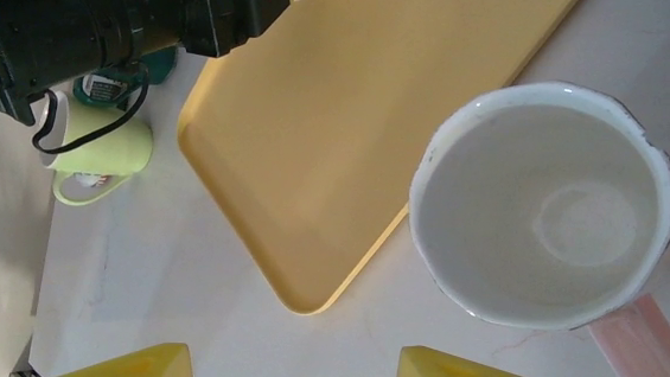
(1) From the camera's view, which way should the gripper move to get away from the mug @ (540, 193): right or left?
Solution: left
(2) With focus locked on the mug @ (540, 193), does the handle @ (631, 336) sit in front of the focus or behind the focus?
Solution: in front of the focus
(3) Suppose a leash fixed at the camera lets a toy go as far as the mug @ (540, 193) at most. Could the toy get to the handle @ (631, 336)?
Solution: yes
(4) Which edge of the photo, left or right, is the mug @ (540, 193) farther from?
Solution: left
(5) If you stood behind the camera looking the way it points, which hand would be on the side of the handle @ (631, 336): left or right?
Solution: right
